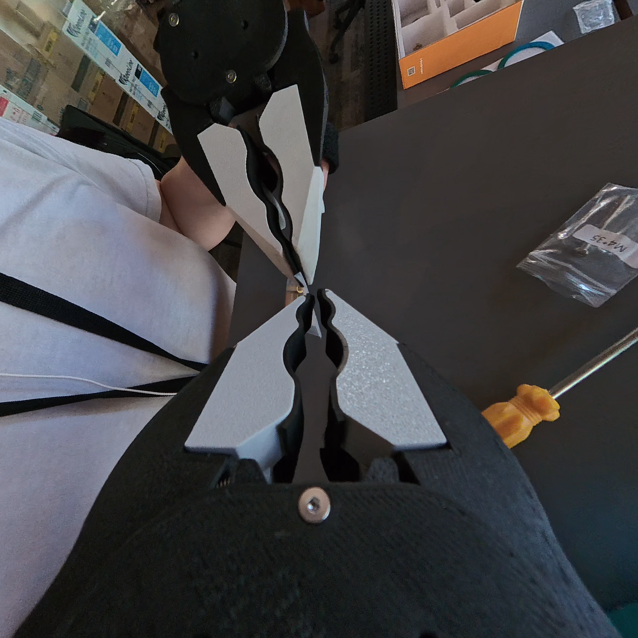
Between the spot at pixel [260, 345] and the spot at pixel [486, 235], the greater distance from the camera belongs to the spot at pixel [486, 235].
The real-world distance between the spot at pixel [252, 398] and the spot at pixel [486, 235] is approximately 16.4 cm.
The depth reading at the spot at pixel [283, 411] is 7.2 cm.
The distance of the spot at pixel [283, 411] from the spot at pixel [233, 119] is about 17.3 cm.
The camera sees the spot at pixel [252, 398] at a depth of 7.6 cm.
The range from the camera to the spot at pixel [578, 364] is 12.8 cm.
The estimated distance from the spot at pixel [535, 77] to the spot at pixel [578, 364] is 18.6 cm.
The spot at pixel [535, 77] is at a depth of 17.5 cm.
